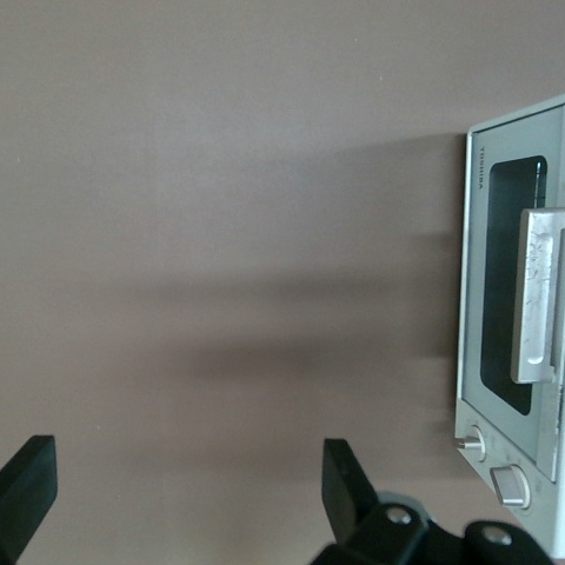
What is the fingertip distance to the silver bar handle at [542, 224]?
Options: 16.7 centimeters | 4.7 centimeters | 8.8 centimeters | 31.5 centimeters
31.5 centimeters
